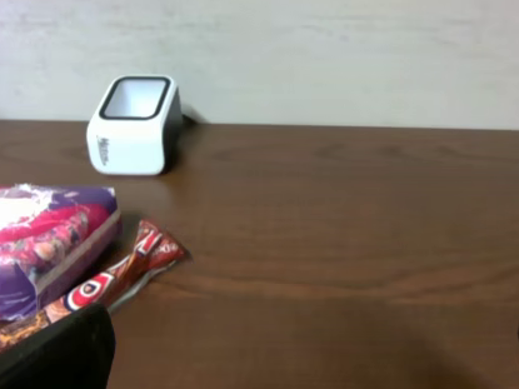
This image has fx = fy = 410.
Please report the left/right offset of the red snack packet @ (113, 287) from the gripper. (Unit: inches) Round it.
left 6 inches
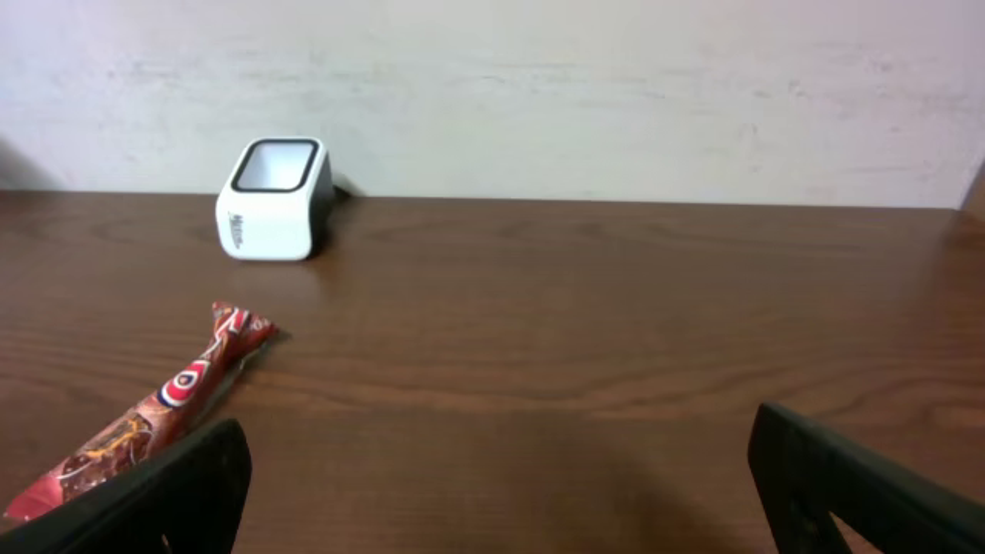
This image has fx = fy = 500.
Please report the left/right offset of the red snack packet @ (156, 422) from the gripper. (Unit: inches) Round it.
left 7 inches
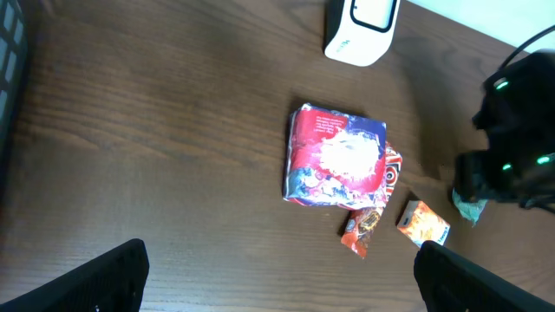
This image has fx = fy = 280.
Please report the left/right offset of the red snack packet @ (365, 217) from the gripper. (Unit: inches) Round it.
right 5 inches
